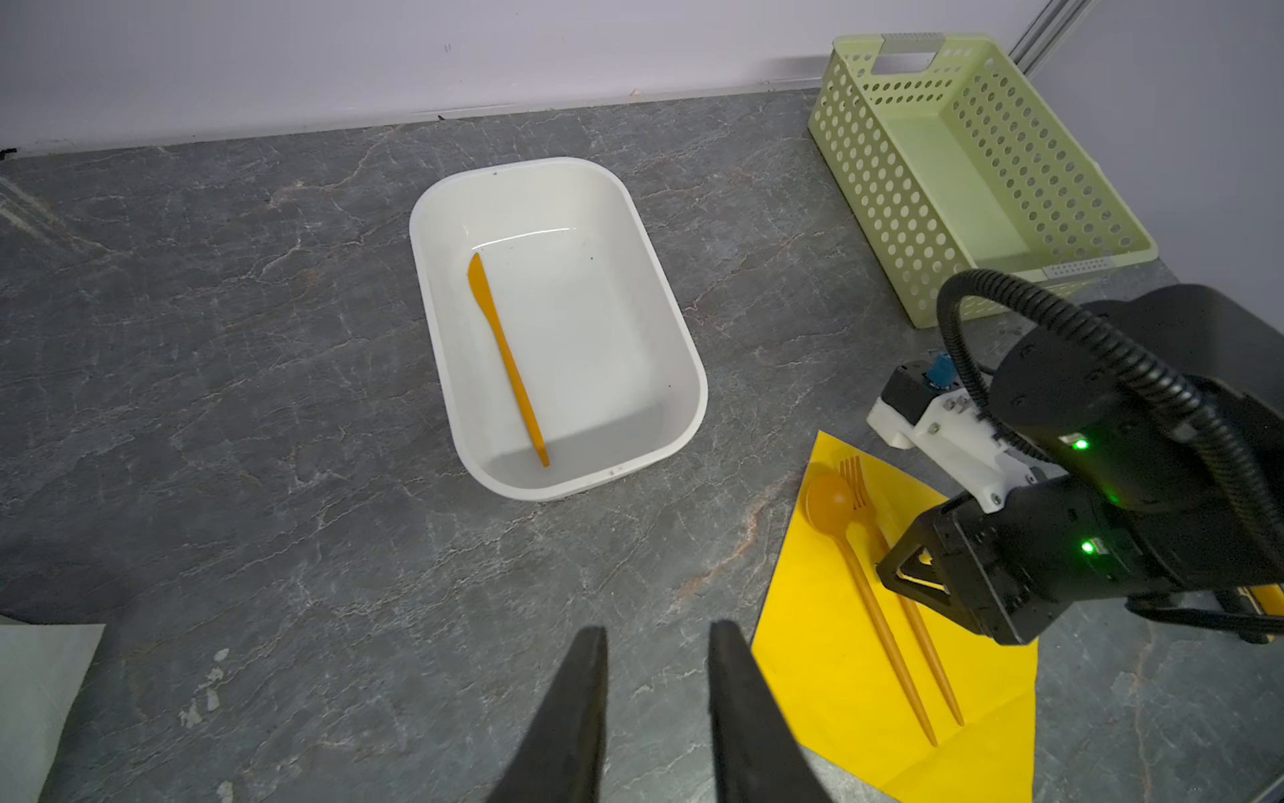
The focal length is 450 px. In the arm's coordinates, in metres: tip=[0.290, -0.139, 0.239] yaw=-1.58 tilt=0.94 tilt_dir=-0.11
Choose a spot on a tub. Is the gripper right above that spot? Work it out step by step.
Tub: at (590, 313)
Where the gripper would land: (595, 644)
Gap right in the image: about -0.016 m
Gap up in the image: about 0.235 m
Image right, in the arm's axes = (cos(yaw), sin(yaw)) = (cos(-1.58), sin(-1.58)) = (-0.009, -1.000)
Image up, in the arm's axes = (-sin(yaw), cos(yaw)) = (1.000, -0.009)
Move = gap right * image right + gap up * image up = -0.016 * (-0.009, -1.000) + 0.235 * (1.000, -0.009) = (0.235, 0.014) m
Goal = tip + move = (0.290, -0.139) + (0.235, 0.014) = (0.525, -0.125) m
Distance to move = sqrt(0.235^2 + 0.014^2) = 0.235 m
Lined up (within 0.02 m)? 0.235 >= 0.02, so no
